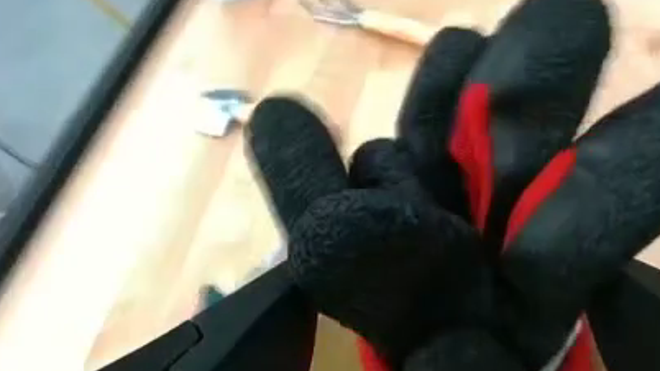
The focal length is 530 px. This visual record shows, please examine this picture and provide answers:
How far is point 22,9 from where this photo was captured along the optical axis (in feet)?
9.58

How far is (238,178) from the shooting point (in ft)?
1.36

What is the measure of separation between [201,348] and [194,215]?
352 mm

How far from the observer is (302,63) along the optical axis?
1.515 feet

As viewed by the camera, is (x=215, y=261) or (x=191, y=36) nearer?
(x=215, y=261)

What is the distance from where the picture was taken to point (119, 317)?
386 mm

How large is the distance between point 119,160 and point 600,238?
0.46m

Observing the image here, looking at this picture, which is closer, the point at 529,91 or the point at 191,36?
the point at 529,91

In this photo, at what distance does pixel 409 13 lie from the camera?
17.47 inches

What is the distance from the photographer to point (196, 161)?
44.3 cm

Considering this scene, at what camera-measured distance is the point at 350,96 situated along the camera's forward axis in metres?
0.42

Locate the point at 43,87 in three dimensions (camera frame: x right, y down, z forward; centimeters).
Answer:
(-119.9, -41.5, 239.3)

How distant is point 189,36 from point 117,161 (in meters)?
0.15

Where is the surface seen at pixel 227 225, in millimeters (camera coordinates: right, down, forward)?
(-72, 28, 393)

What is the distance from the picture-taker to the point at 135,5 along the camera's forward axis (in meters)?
2.51

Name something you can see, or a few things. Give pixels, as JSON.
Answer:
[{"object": "red-and-black fabric glove", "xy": [499, 229]}]

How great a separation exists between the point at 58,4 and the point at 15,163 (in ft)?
3.48

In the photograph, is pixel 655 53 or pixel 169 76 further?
pixel 169 76
